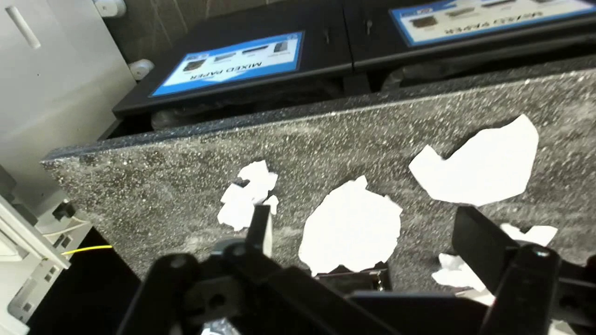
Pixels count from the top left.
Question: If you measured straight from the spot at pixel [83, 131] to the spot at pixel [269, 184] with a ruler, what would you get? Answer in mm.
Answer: 801 millimeters

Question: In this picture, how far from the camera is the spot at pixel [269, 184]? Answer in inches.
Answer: 19.6 inches

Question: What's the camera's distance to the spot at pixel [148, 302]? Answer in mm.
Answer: 88 millimeters

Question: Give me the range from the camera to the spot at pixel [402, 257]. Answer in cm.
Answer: 58.5 centimeters

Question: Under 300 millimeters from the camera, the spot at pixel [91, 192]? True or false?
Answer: false

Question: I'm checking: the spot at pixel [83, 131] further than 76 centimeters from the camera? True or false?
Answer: true

